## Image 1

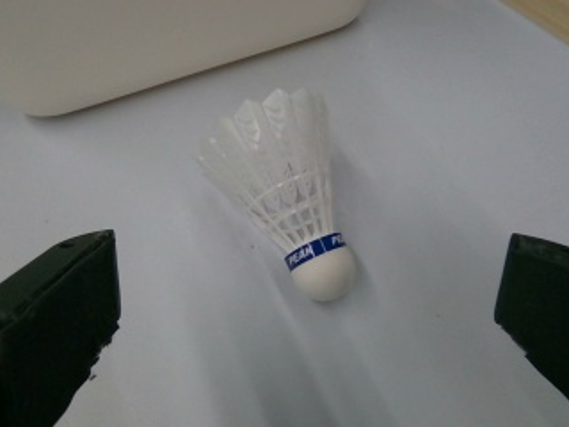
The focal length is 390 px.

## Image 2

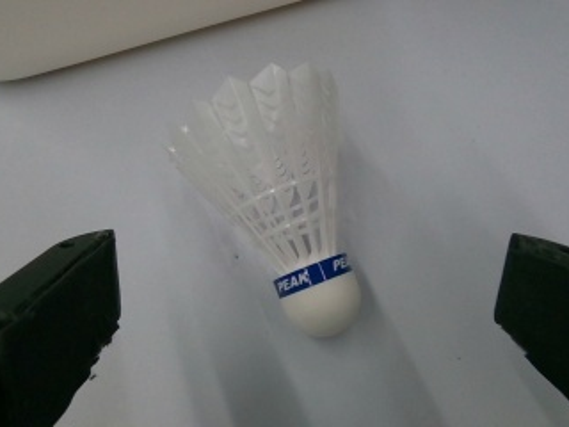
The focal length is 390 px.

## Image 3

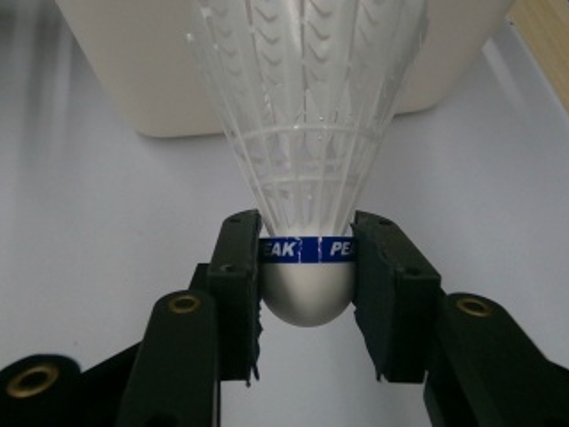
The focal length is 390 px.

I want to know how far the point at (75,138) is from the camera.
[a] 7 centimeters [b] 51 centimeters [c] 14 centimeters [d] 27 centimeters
d

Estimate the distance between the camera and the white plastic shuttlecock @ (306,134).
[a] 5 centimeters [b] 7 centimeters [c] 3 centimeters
b

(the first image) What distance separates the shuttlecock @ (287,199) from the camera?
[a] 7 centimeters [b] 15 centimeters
b

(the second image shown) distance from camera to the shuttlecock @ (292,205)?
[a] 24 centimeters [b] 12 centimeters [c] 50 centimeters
b

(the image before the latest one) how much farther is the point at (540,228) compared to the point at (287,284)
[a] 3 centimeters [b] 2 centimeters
a

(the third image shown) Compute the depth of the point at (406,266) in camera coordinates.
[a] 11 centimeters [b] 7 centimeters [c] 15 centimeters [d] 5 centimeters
b

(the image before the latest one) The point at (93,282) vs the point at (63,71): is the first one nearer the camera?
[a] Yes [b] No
a

